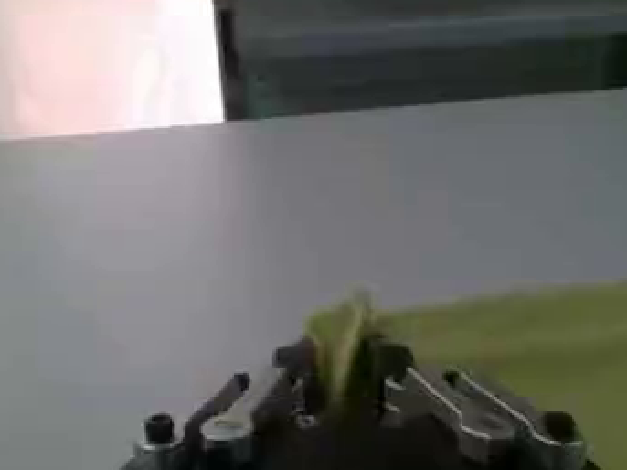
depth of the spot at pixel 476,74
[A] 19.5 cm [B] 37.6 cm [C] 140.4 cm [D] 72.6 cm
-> [C] 140.4 cm
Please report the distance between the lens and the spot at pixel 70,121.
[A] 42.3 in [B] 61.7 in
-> [B] 61.7 in
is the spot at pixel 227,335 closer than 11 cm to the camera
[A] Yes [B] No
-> [B] No
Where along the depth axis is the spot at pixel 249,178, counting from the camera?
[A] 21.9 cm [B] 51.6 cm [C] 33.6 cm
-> [C] 33.6 cm
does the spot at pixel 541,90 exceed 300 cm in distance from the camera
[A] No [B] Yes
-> [A] No
